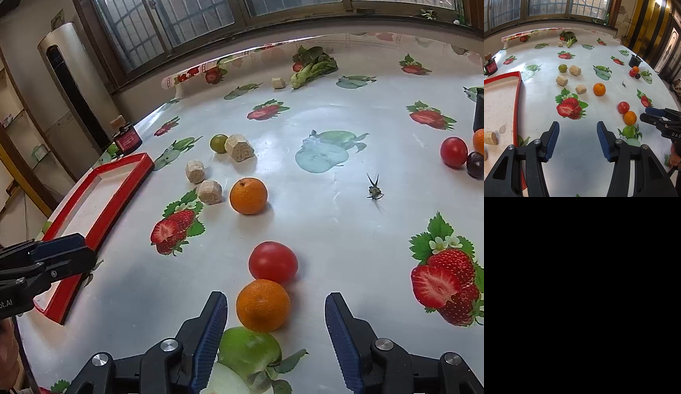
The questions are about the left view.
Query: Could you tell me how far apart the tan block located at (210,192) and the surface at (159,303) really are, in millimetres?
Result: Roughly 119 millimetres
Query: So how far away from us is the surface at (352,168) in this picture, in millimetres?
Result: Roughly 231 millimetres
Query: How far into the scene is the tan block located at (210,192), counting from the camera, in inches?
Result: Roughly 9.9 inches
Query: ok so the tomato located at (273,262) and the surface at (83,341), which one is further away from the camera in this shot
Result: The surface at (83,341)
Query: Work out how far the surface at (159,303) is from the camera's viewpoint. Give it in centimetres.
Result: Roughly 19.6 centimetres
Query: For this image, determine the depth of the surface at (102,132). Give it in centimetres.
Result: Roughly 178.7 centimetres
